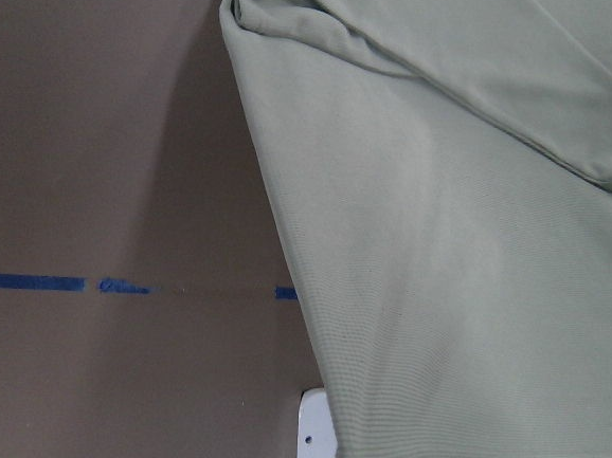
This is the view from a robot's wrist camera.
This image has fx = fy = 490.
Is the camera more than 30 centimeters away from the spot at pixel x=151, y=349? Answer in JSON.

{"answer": true}

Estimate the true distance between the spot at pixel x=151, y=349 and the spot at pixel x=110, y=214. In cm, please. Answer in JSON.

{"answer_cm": 11}

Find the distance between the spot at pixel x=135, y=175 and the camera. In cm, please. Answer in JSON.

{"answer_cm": 38}

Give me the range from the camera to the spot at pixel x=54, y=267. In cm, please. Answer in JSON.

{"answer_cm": 36}

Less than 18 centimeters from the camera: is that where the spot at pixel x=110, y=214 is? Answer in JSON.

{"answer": false}

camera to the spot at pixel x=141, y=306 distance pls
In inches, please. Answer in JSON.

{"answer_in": 15}

